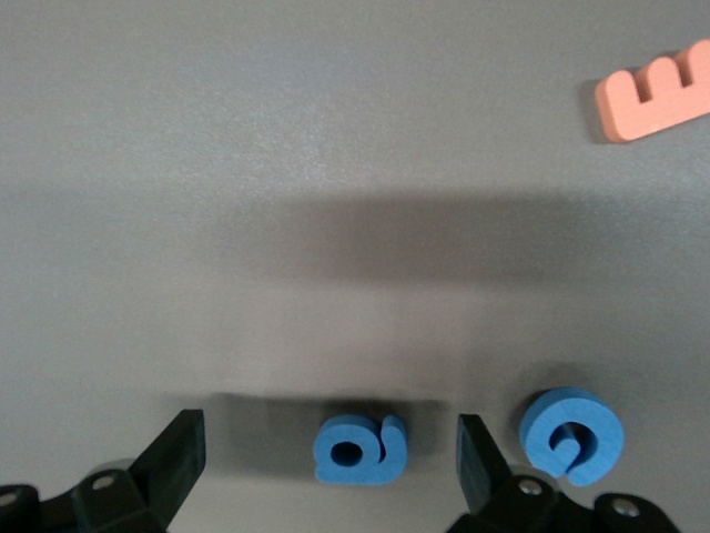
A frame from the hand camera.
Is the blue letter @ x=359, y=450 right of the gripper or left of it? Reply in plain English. Should be right.
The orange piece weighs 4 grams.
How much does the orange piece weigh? The orange piece weighs 4 grams.
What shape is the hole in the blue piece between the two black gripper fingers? The hole is round.
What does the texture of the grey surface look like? It looks finely grained, with a slight sheen.
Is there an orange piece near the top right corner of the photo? Yes, there is an orange piece near the top right corner.
